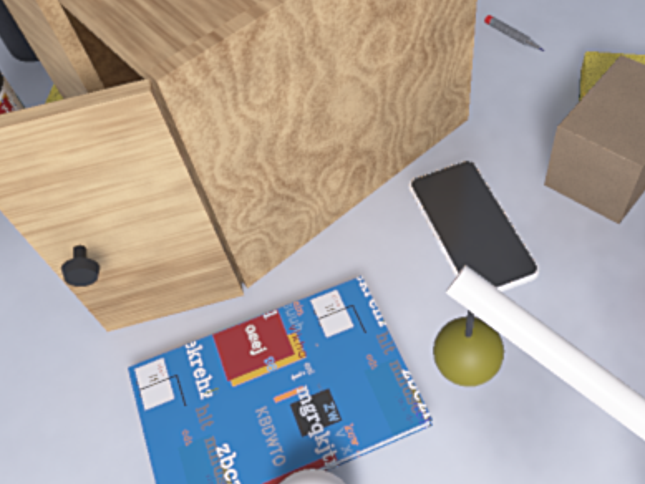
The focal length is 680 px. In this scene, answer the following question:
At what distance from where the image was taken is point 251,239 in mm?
607

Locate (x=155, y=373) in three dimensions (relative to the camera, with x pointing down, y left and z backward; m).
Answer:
(0.116, 0.146, -0.596)

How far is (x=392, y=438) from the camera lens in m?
0.54

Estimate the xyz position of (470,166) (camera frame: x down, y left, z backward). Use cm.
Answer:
(-7.7, -15.1, -69.0)

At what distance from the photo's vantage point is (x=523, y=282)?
2.000 feet

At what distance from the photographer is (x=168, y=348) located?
0.62 metres

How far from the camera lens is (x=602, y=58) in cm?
72.5

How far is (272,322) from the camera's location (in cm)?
61.0

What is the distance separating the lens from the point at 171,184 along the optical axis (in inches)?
19.91

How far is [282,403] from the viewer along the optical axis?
1.849 ft

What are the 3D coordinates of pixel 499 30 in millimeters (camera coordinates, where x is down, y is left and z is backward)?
(-249, -210, -807)

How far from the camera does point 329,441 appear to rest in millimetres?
539
